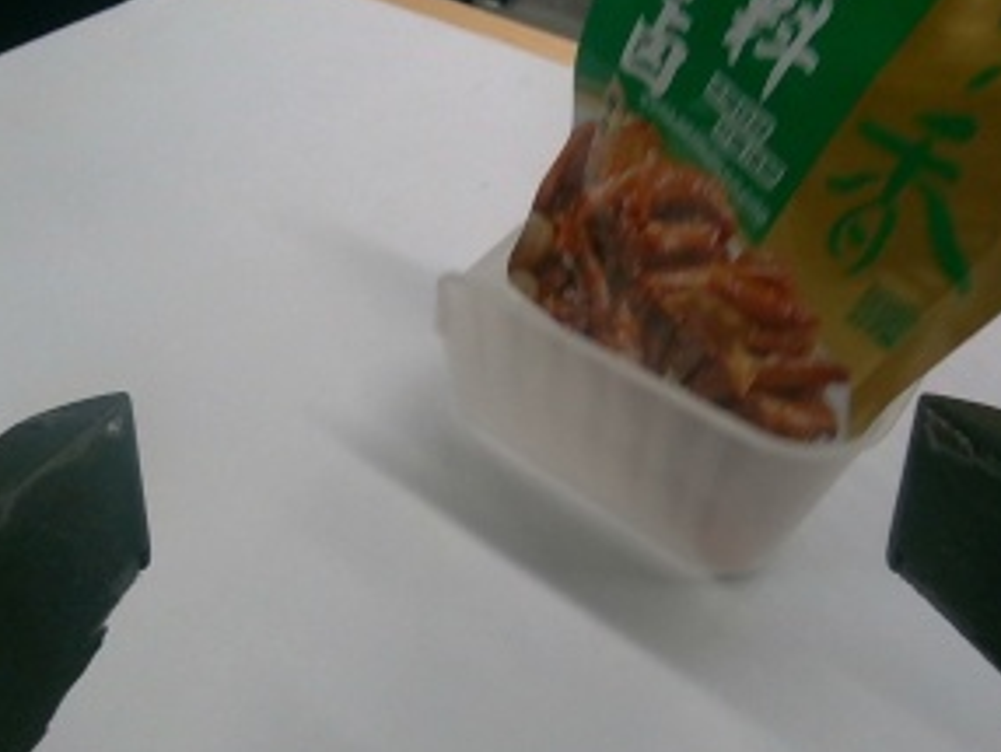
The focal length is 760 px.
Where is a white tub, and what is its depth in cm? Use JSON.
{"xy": [638, 456], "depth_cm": 23.5}
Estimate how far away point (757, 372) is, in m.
0.222
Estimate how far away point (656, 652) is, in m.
0.247
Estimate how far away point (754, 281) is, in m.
0.214
